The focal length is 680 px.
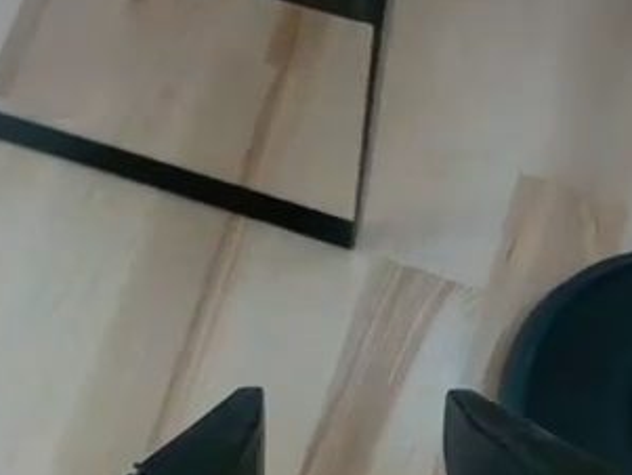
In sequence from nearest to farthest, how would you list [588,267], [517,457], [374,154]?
1. [517,457]
2. [588,267]
3. [374,154]

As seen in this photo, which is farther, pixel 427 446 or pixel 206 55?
pixel 206 55

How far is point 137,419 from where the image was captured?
24.8 centimetres

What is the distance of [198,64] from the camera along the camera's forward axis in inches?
11.40

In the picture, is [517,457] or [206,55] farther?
[206,55]

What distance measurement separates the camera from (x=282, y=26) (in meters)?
0.293

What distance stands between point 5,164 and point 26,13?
70 millimetres

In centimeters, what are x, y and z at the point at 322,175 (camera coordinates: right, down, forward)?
(0.2, -2.4, 27.4)

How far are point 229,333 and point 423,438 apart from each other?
0.268 feet

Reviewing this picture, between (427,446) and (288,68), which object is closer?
(427,446)

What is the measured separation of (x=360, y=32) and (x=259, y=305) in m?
0.122

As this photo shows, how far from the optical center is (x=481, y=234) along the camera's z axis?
0.872 ft

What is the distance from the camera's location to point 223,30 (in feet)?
0.962

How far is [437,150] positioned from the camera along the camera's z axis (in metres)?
0.276

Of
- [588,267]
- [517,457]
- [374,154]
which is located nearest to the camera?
[517,457]

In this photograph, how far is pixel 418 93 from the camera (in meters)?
0.282

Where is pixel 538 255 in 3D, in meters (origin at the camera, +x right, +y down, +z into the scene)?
(0.085, 0.007, 0.263)

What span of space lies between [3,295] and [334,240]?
0.133 m

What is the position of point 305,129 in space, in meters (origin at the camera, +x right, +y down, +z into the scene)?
(-0.005, -0.043, 0.280)

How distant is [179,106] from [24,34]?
0.256 ft

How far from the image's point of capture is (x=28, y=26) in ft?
0.976

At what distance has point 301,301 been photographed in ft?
0.852

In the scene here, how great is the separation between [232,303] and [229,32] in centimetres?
11.6
